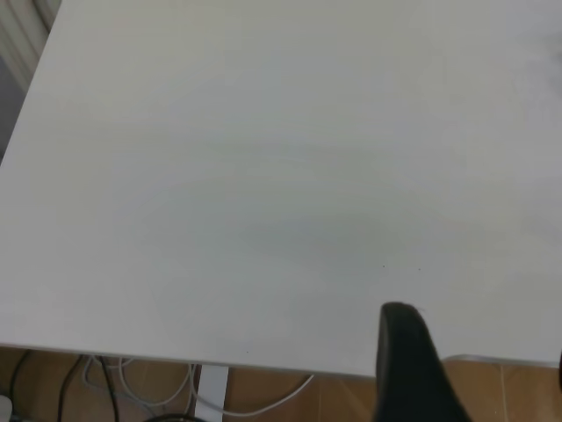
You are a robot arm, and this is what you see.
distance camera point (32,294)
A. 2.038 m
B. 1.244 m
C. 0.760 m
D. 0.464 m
D
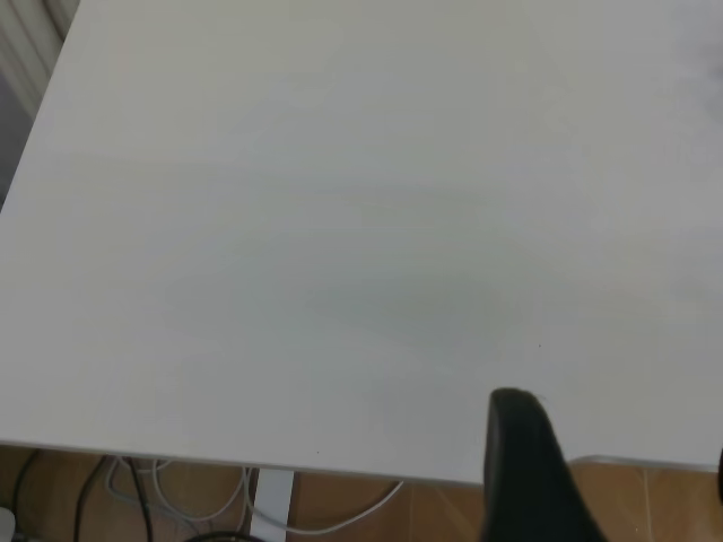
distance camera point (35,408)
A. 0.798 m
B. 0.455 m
B
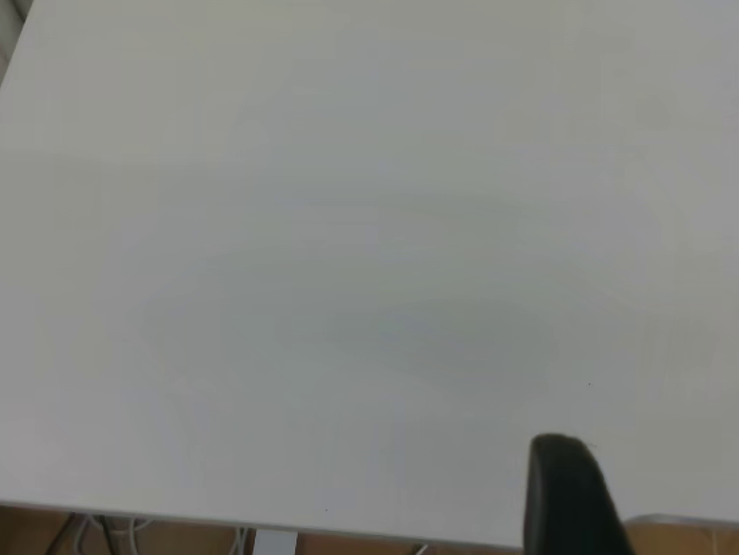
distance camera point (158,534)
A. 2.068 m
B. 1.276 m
B
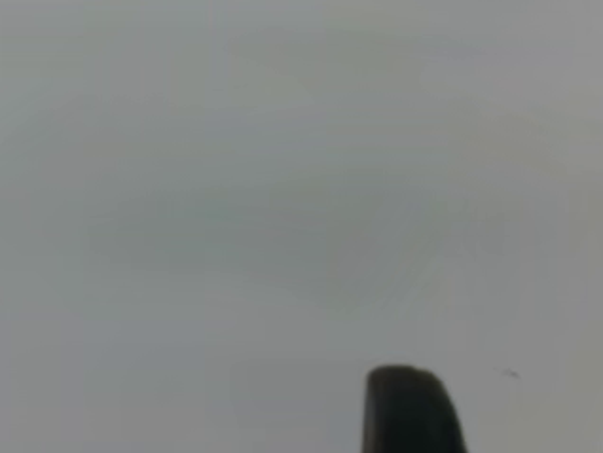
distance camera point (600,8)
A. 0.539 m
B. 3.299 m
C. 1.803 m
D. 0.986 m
A
